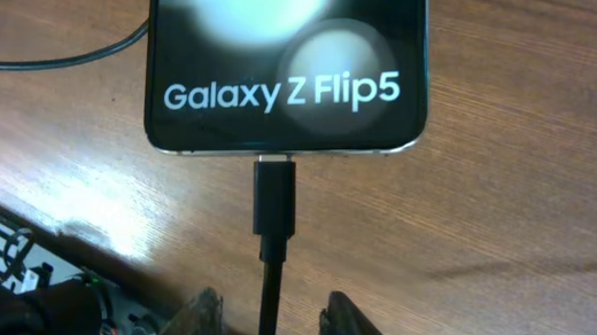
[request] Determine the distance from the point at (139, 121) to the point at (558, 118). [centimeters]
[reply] 35.0 cm
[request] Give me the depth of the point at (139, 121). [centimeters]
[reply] 36.0 cm
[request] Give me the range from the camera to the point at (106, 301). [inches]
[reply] 12.6 in
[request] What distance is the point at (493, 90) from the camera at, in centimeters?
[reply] 28.1 cm
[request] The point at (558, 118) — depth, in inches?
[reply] 10.6 in
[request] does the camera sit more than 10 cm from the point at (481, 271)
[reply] yep
